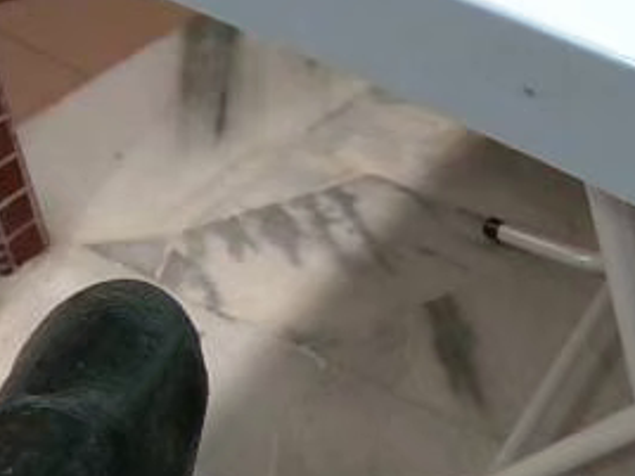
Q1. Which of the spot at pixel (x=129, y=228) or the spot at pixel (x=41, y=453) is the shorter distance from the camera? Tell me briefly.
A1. It's the spot at pixel (x=41, y=453).

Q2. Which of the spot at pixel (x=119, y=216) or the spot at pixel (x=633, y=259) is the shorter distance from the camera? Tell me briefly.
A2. It's the spot at pixel (x=633, y=259).

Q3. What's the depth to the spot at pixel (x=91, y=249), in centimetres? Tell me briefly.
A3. 114cm, roughly.

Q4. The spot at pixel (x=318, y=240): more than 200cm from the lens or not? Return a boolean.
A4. False

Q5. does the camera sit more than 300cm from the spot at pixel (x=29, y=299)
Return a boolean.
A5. False

